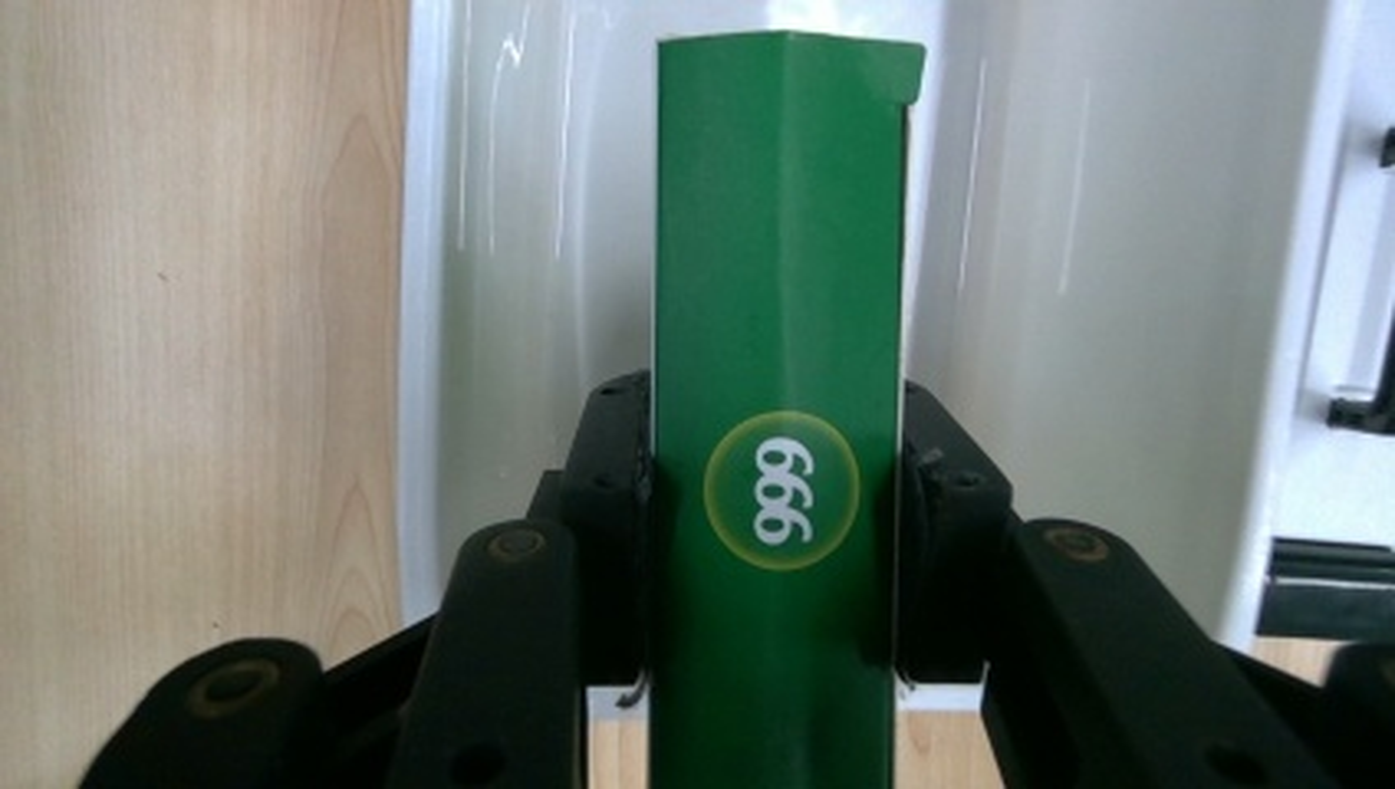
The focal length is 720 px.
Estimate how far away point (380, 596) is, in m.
0.26
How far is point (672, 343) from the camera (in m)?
0.08
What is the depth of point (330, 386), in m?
0.25
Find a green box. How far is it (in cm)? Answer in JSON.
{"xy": [781, 103], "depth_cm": 7.9}
